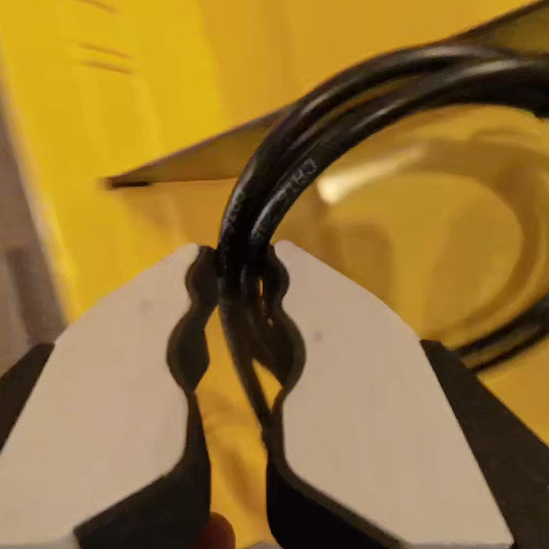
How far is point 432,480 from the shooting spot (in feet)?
0.235

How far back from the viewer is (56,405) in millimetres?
79

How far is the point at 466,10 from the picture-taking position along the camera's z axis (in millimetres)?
189

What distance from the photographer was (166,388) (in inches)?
3.27

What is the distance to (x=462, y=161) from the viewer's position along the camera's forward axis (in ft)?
0.653
